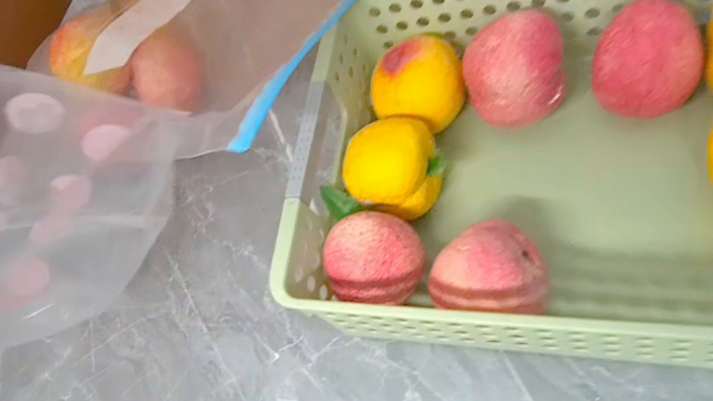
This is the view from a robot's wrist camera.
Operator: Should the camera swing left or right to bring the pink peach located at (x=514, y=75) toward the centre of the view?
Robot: right
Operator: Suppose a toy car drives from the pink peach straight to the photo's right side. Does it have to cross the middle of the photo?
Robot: no
